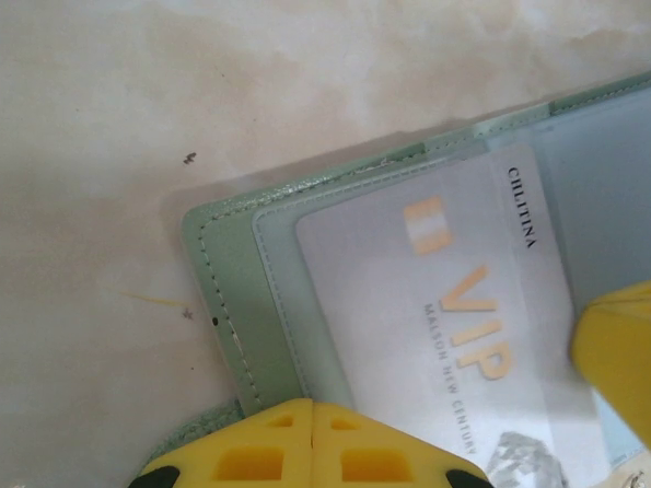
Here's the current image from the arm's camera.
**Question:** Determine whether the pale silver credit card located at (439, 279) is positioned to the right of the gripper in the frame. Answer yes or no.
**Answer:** Yes.

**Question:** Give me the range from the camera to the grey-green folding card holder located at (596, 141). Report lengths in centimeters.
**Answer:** 11.1

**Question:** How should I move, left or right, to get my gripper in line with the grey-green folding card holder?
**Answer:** right

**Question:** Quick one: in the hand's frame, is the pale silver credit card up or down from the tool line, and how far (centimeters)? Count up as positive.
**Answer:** 2.6

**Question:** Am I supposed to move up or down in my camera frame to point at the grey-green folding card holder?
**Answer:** up

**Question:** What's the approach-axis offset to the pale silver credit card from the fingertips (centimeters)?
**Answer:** 1.8

